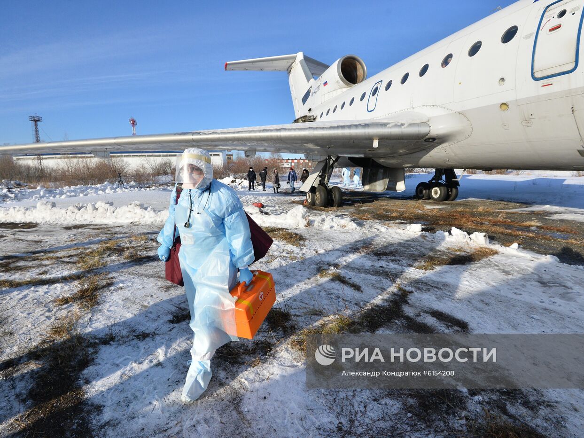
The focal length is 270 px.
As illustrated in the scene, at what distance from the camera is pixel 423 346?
241cm

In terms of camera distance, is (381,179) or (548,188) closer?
(381,179)

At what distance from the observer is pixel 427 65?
6900 millimetres

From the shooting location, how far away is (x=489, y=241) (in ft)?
17.0

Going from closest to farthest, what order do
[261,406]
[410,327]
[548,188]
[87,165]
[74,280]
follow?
[261,406] → [410,327] → [74,280] → [548,188] → [87,165]

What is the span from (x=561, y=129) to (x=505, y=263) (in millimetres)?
2514

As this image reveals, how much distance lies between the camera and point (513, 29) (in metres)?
4.95

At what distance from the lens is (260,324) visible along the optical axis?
83.0 inches

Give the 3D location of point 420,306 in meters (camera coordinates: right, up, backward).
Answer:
(1.49, -1.00, -3.07)

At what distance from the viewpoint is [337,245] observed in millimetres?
5368

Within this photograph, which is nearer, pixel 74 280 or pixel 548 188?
pixel 74 280

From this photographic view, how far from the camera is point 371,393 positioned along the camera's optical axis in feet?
6.48

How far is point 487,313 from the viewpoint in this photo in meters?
2.87

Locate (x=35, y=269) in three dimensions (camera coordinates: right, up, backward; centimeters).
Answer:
(-410, -80, -464)

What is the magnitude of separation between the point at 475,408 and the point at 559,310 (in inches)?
78.6

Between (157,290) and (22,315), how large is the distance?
131 centimetres

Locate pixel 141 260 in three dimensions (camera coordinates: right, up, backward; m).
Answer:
(-2.58, -0.71, -4.90)

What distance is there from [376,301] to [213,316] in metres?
2.01

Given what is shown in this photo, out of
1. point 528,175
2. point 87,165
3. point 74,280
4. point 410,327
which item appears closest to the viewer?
point 410,327

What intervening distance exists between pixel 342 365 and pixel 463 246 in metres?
4.06

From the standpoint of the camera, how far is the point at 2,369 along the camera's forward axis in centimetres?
237

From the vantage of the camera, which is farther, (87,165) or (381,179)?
(87,165)

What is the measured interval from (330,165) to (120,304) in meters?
8.13
